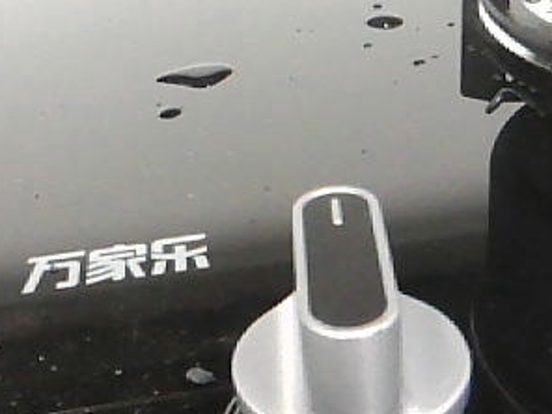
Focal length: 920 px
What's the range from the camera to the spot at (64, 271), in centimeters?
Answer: 23.0 cm.
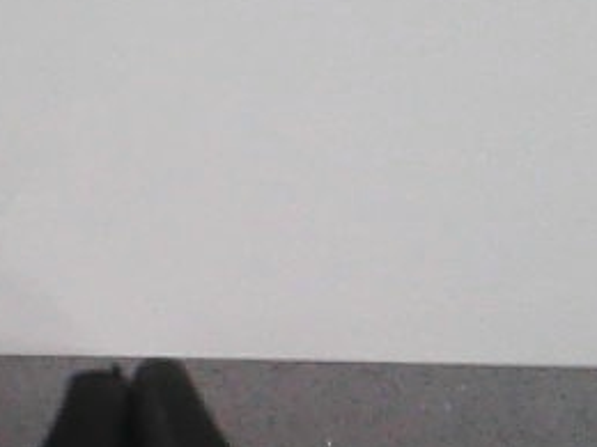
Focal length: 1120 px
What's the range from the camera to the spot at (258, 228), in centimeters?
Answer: 61.3 cm.
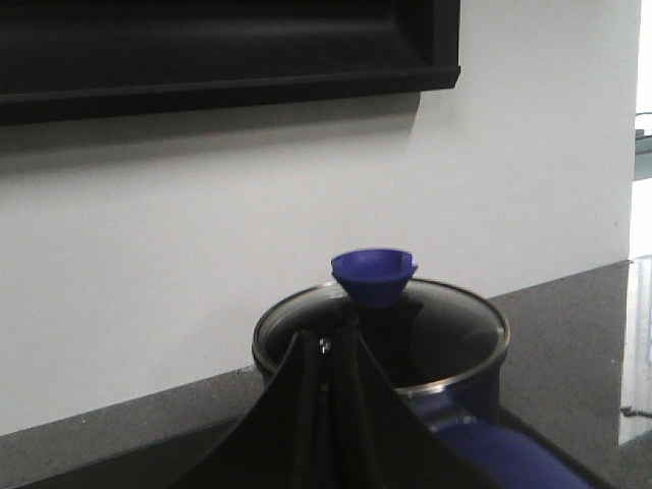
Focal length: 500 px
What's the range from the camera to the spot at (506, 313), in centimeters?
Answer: 68.0 cm.
